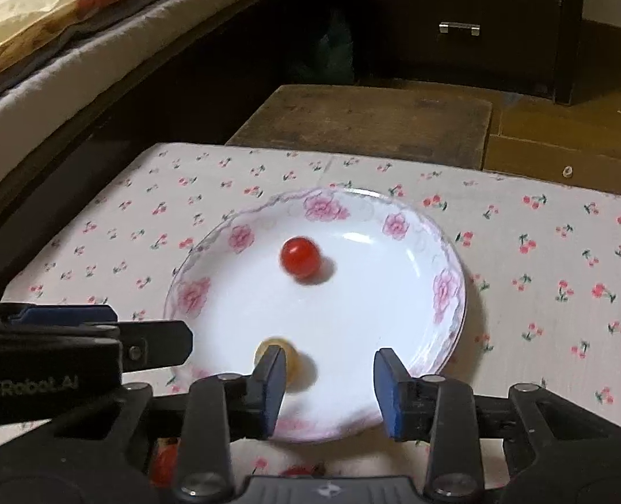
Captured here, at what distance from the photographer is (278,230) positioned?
12.59 inches

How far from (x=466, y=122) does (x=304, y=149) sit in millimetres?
176

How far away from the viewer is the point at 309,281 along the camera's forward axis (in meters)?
0.296

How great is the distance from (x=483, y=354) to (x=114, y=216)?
354mm

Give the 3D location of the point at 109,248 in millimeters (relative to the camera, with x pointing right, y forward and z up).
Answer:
(-187, 368, 3)

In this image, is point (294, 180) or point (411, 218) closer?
point (411, 218)

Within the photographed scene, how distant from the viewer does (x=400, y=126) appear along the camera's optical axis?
1.434 feet

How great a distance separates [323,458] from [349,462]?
0.015 metres

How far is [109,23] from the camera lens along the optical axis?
42.3cm

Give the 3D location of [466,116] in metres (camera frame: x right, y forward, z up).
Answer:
(0.169, 0.432, 0.149)

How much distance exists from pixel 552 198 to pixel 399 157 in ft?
0.500

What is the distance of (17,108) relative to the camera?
329 millimetres

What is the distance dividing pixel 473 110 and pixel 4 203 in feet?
1.678

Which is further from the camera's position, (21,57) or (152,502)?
(21,57)

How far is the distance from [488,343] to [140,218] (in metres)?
0.324

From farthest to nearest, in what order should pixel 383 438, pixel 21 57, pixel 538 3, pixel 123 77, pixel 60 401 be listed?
pixel 538 3 > pixel 123 77 > pixel 21 57 > pixel 383 438 > pixel 60 401

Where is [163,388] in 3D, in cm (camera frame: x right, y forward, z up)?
(-9.8, 26.2, -8.9)

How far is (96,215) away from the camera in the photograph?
40.6 cm

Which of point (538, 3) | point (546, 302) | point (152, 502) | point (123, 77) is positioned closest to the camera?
point (152, 502)

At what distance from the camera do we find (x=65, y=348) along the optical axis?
0.096 m

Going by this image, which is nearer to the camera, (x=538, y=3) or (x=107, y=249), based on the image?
(x=107, y=249)

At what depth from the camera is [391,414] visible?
10.1 centimetres

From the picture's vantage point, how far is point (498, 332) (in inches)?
9.71
